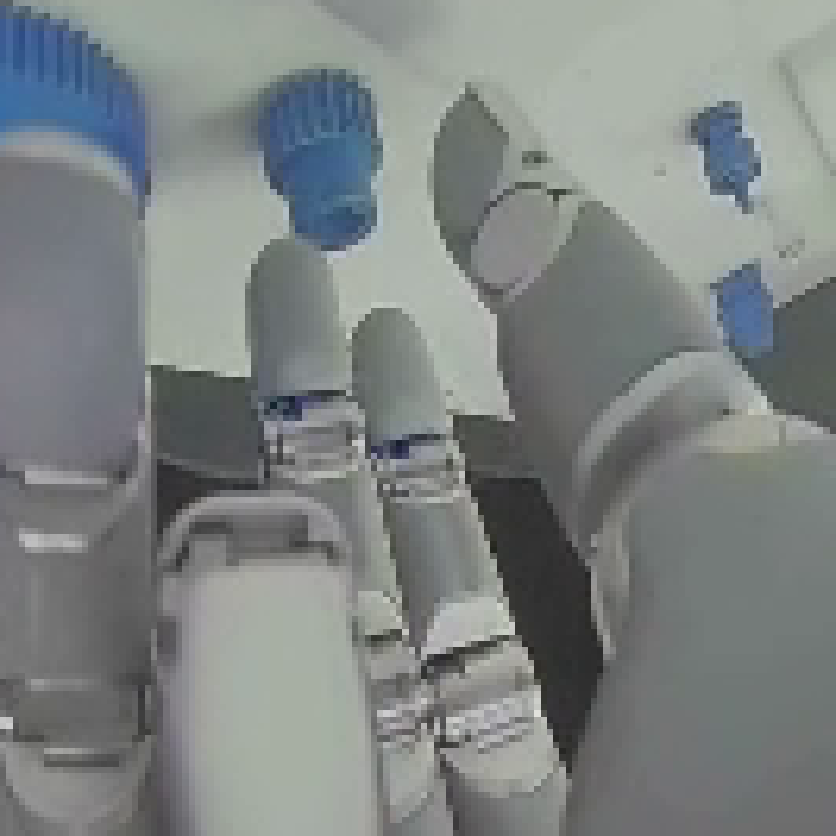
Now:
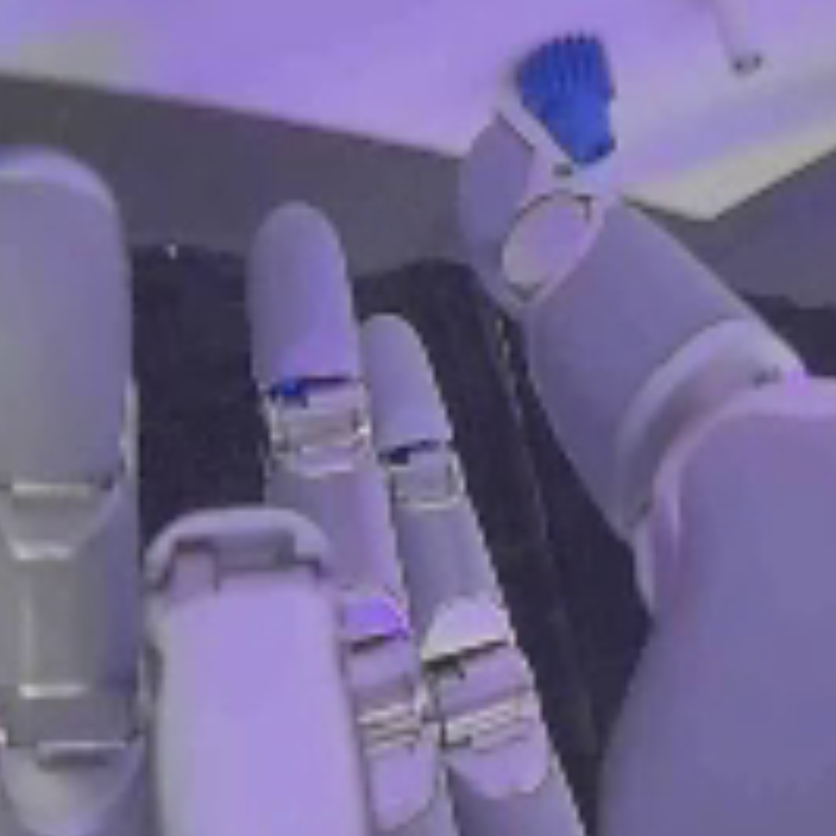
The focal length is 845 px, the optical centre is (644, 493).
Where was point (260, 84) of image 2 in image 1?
[194, 353]
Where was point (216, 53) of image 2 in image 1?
[164, 335]
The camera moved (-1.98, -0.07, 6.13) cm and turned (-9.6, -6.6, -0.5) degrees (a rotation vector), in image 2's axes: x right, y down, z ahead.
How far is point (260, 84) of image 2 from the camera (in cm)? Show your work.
In image 1: (194, 353)
Lens distortion: too large to triangulate
Depth ≈ 15.5 cm
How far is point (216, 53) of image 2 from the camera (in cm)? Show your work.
In image 1: (164, 335)
Lens distortion: too large to triangulate
Depth ≈ 13.8 cm
